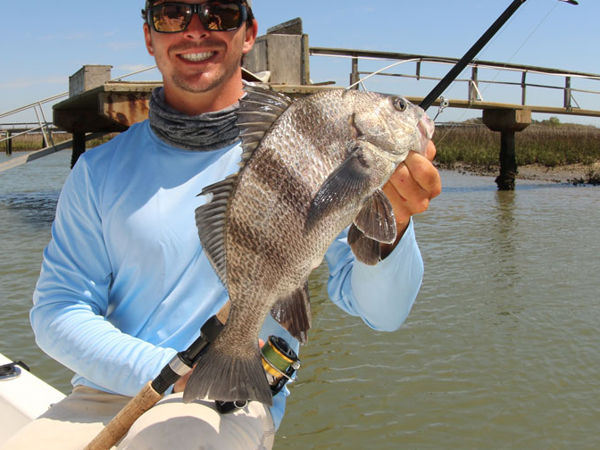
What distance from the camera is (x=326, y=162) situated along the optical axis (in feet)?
6.18

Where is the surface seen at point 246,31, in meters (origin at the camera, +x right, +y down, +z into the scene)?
(-0.22, -0.79, 2.78)

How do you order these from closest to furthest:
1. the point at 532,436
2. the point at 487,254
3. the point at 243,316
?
the point at 243,316
the point at 532,436
the point at 487,254

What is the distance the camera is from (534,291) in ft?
32.8

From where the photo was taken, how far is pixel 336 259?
2570 millimetres

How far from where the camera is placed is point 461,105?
18.4 m

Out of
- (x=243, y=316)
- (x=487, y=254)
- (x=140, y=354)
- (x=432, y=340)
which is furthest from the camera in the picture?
(x=487, y=254)

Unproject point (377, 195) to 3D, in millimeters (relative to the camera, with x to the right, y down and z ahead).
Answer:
(208, -80, 1915)

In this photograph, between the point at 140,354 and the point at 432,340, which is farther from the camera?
the point at 432,340

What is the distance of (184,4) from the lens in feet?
8.14

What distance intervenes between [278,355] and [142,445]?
520 mm

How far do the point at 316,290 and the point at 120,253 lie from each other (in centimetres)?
806

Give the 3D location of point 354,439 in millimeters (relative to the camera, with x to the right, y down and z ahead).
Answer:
(437, 1749, 5692)

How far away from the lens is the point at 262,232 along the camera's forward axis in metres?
1.87

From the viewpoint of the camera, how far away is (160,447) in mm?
1953

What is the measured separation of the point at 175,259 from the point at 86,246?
363 mm

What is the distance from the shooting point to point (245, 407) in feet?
7.30

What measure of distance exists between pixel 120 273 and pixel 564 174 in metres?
30.9

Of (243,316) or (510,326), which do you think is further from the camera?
(510,326)

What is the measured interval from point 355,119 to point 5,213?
17.9m

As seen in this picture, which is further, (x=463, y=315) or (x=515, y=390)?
(x=463, y=315)

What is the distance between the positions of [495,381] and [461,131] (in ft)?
141

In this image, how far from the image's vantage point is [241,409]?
2207 mm
